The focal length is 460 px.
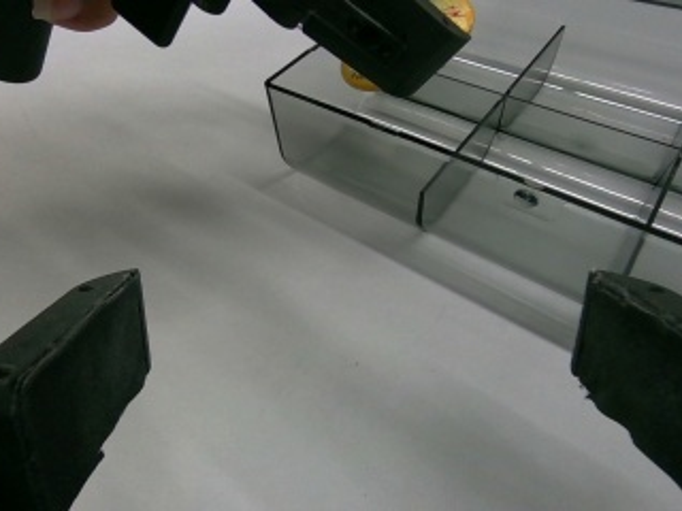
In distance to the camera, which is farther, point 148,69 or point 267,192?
point 148,69

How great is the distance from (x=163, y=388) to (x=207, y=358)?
0.050 ft

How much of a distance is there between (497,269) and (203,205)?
0.363ft

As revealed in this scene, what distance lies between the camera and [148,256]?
16.5 cm

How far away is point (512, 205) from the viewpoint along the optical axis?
0.407 ft

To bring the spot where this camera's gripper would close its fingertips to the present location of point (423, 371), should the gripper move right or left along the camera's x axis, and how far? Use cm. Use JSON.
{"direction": "right", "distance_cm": 2.0}

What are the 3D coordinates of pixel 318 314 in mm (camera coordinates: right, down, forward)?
(-7, 19, 146)

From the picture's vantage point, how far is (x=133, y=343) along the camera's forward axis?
78 mm

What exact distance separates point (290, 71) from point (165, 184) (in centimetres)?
7.2

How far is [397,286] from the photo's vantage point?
5.97 inches

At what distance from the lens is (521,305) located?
5.72 inches

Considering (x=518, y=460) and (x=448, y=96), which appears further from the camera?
(x=448, y=96)

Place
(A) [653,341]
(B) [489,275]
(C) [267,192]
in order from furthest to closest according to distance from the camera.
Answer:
(C) [267,192] > (B) [489,275] > (A) [653,341]

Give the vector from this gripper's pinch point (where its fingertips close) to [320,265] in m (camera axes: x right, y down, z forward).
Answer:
(-0.010, -0.003, 0.046)

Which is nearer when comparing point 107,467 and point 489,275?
point 107,467

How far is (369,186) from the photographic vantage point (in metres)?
0.156

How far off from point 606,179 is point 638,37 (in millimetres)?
64

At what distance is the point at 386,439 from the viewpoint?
122 mm

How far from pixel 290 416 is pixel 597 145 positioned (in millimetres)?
152

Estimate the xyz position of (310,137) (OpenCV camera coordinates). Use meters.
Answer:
(-0.011, -0.040, 0.156)

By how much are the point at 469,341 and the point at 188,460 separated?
85 mm

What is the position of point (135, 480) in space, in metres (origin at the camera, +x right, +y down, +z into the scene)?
(-0.054, 0.059, 0.117)

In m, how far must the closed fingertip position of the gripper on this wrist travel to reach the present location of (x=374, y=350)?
0.034

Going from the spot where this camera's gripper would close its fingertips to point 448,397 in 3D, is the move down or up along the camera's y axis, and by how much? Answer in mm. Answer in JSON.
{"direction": "down", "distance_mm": 32}

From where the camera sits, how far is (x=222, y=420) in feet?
0.414

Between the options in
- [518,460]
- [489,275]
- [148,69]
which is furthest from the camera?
[148,69]

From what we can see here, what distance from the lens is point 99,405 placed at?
0.068 metres
